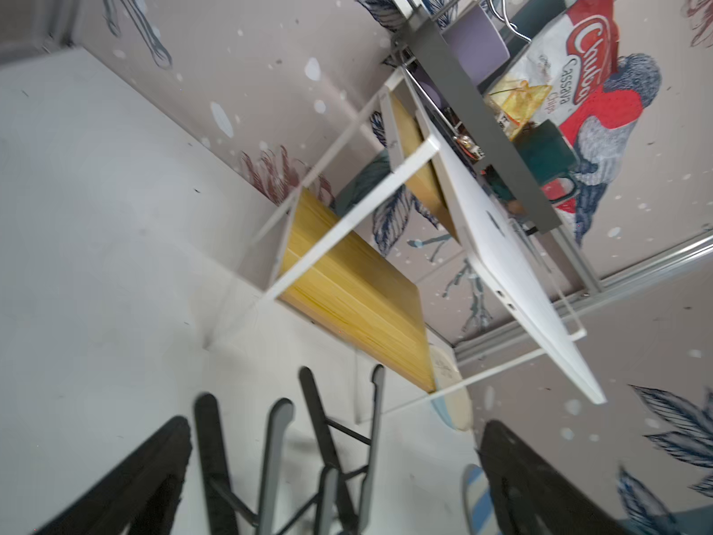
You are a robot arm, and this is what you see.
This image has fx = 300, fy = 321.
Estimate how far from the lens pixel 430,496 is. 57.3 centimeters
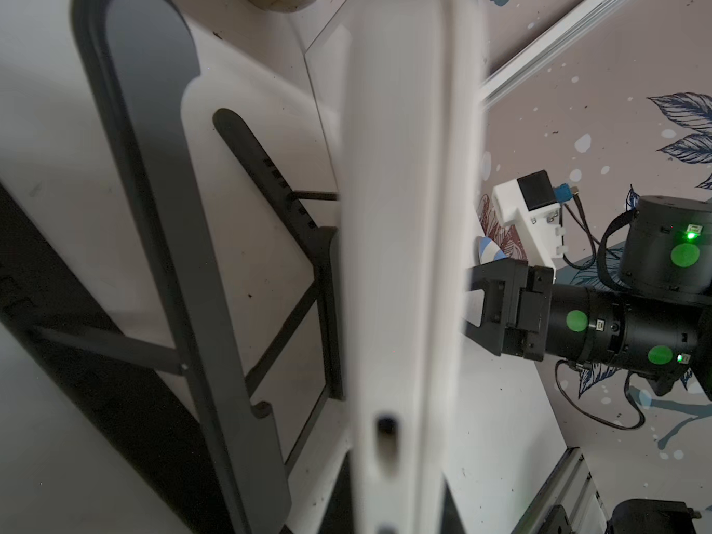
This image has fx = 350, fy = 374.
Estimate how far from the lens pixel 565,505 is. 46.9 centimeters
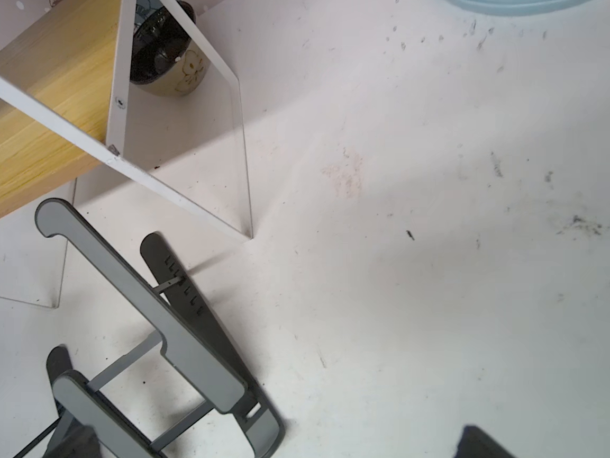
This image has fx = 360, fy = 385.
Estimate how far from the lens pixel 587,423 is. 21.6 centimeters
